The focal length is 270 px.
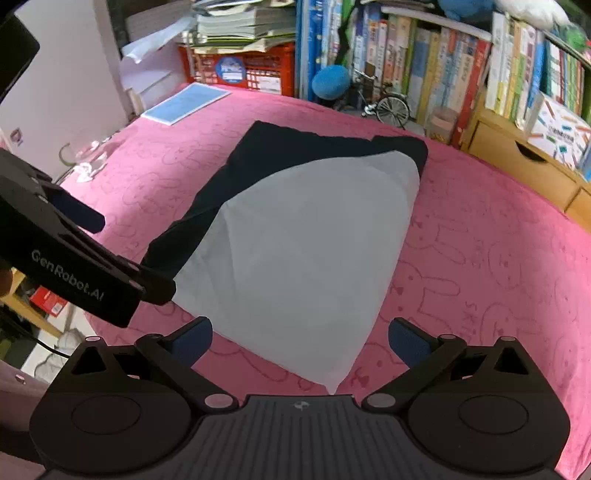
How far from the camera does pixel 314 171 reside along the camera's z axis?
0.31 m

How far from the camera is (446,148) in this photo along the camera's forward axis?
424mm

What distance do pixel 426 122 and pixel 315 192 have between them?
0.33 meters

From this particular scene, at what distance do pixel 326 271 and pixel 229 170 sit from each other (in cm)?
17.1

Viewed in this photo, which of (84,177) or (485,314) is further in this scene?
(84,177)

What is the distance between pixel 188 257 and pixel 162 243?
3.3cm

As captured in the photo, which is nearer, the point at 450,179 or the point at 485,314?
the point at 485,314

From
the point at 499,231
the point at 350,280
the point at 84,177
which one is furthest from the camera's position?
the point at 84,177

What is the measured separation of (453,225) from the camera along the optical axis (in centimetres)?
32.7

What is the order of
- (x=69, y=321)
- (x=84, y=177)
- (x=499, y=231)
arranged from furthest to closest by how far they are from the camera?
(x=69, y=321) → (x=84, y=177) → (x=499, y=231)

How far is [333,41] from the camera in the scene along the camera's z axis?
40.6 centimetres

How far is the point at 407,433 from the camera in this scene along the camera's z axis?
4.4cm

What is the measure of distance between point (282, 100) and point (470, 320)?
1.711ft

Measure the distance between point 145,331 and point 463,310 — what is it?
34.6 cm

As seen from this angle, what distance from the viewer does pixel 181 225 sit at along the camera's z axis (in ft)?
0.92

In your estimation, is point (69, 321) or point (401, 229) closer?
point (401, 229)

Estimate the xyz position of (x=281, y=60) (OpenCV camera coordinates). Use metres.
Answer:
(-0.037, -0.388, 0.461)

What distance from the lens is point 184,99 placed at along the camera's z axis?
1.874ft

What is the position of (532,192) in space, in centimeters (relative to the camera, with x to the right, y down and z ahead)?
(42.1, -11.0, 36.5)

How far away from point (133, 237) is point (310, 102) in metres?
0.41

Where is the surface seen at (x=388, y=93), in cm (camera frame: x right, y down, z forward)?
(16.8, -30.1, 44.6)

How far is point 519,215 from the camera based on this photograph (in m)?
0.34

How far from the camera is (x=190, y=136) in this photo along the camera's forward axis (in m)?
0.46
